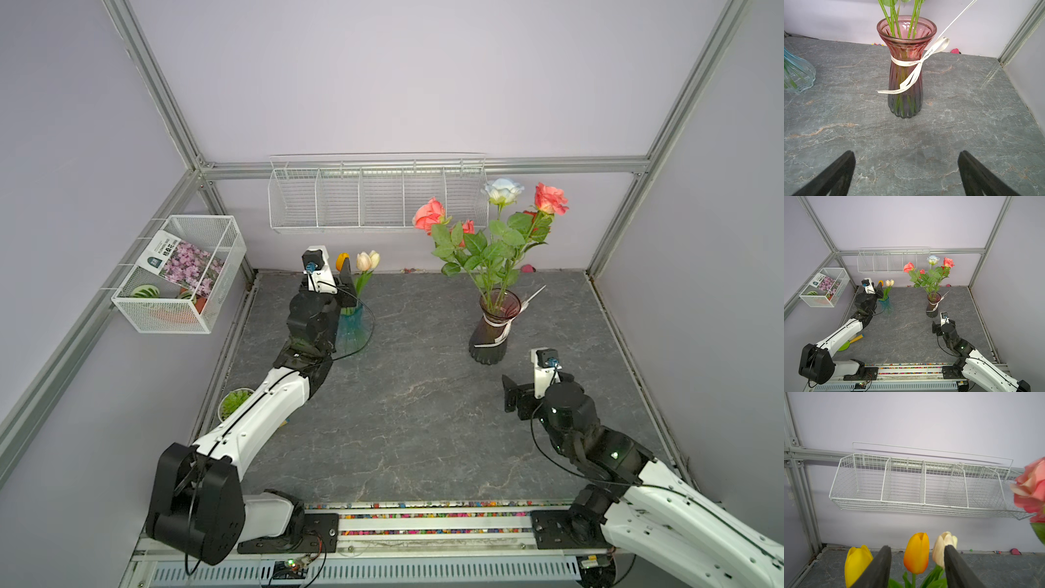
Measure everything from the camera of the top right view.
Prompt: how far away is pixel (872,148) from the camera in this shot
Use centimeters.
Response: The camera is 26.4 centimeters from pixel (872,148).

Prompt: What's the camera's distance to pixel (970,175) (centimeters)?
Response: Roughly 8.5 centimeters.

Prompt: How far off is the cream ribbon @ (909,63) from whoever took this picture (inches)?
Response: I'd estimate 7.8 inches.

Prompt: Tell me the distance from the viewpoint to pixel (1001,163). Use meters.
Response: 0.279 meters, roughly.

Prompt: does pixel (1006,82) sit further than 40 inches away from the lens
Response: No

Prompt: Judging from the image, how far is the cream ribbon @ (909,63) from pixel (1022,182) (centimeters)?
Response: Looks like 33.7 centimeters.

